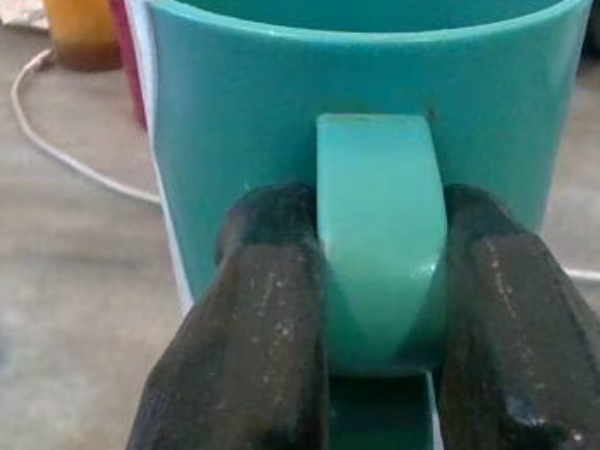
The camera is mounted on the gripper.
Q1. Quick one: depth of pixel column 528, row 109? Round it.
A1. 10 cm

Q2. Estimate the distance that separates pixel column 528, row 109 and pixel column 222, row 239. Round it.
A2. 5 cm

Q3. what is distance of pixel column 222, row 239 to the camera
Round it.
A3. 9 cm

Q4. I need to know which of pixel column 318, row 246 and pixel column 134, row 303 is farther from the camera.
A4. pixel column 134, row 303

Q5. Does pixel column 59, row 31 or pixel column 248, row 335 sit farther from the camera?
A5. pixel column 59, row 31

Q6. Please estimate how far pixel column 134, row 303 lies from pixel column 248, row 335. Round it.
A6. 18 cm

